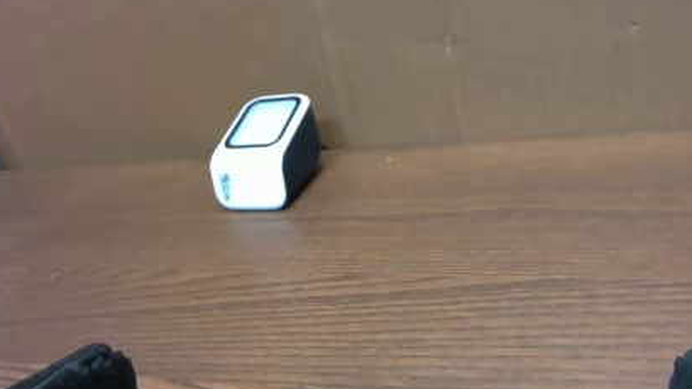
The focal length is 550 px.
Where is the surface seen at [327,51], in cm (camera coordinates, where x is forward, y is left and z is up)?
(65.5, 2.0, 17.1)

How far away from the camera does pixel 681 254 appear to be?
1.220ft

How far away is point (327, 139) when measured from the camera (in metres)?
0.717

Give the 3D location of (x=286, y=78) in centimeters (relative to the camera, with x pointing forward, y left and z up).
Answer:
(69.8, 7.2, 14.6)

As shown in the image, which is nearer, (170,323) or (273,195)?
(170,323)

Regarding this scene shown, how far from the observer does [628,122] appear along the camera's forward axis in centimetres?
55.7

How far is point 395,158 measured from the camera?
2.113ft

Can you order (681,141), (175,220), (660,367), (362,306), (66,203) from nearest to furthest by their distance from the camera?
1. (660,367)
2. (362,306)
3. (681,141)
4. (175,220)
5. (66,203)

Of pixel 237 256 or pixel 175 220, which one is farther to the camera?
pixel 175 220

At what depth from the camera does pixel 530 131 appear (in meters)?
0.604

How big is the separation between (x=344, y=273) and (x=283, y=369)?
0.349 ft

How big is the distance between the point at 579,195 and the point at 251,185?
329 millimetres

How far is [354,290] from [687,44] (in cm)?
40.2

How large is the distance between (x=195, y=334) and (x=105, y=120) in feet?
1.802

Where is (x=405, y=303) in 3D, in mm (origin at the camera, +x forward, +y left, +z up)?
(405, -45, -80)

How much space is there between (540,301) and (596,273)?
0.051 meters

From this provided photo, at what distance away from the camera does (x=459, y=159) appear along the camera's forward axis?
1.962 ft

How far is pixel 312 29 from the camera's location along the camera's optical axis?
2.131 feet

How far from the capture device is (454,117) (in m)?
0.632

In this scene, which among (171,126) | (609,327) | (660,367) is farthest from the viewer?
(171,126)

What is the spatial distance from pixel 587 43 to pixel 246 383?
0.449m

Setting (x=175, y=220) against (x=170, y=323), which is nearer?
(x=170, y=323)

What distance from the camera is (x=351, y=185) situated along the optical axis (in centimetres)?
61.0
